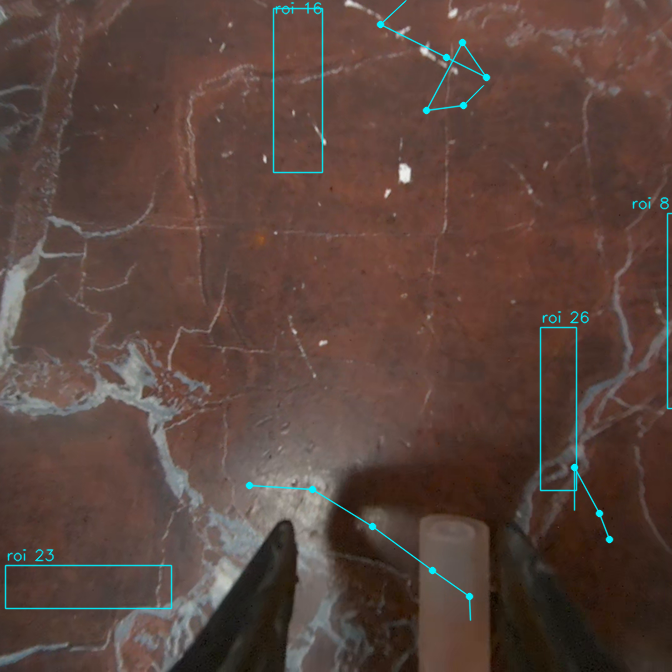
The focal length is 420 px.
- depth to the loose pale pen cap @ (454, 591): 91 millimetres
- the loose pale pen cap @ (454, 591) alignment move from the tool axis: 15 millimetres right / 6 millimetres down
